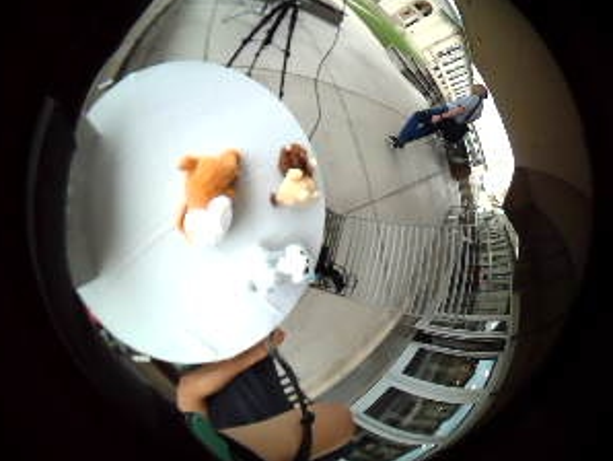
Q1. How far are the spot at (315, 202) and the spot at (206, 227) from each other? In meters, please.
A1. 0.267 meters

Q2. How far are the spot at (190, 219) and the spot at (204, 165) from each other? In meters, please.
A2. 0.095 meters

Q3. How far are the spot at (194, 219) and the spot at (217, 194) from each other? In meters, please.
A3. 0.058 meters

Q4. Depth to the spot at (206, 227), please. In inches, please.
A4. 8.4 inches

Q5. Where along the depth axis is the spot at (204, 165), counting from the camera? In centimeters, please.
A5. 22.1 centimeters

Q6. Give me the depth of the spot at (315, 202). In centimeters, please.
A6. 40.0 centimeters

